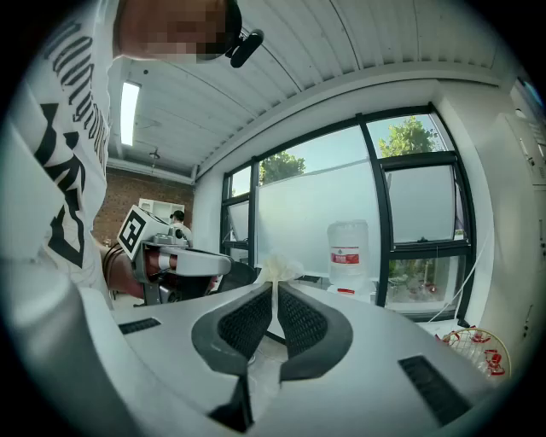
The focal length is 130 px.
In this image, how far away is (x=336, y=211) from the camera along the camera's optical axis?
4.275 feet

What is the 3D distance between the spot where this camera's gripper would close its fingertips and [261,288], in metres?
0.01

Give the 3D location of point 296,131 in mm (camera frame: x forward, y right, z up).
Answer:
(1527, 291, 1181)

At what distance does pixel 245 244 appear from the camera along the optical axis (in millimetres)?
2067

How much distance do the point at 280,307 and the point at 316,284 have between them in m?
1.60

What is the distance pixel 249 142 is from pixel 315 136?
99.6cm

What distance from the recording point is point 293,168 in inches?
66.16

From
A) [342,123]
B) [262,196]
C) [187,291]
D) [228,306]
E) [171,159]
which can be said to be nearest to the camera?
[228,306]

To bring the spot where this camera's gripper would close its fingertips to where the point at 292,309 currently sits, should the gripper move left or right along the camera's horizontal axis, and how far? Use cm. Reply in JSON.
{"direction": "right", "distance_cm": 2.0}

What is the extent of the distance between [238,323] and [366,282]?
0.85 meters

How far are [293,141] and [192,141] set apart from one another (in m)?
1.81

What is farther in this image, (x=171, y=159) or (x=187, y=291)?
(x=171, y=159)

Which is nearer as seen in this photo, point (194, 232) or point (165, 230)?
point (165, 230)

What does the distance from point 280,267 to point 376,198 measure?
1.39 meters

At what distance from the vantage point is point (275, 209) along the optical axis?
180.9 cm

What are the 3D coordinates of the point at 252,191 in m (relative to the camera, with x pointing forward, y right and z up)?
(2.035, -0.354, 0.436)

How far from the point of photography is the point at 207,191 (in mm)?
2524

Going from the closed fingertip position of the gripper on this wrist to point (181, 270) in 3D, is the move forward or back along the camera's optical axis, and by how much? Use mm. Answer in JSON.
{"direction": "forward", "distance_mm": 42}

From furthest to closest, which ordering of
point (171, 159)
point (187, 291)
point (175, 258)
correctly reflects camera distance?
1. point (171, 159)
2. point (187, 291)
3. point (175, 258)

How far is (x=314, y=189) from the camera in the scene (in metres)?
1.48

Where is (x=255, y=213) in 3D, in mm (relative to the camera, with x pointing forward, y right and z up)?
(1999, -304, 75)

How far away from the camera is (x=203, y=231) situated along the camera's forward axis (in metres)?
2.47

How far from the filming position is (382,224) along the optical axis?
0.95 metres

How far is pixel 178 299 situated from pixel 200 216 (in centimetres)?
285.3

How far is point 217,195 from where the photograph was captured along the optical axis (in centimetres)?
254.0

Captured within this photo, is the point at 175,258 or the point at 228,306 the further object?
the point at 175,258

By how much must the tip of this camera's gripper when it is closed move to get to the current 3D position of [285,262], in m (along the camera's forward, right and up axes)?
(0.013, 0.017, 0.011)
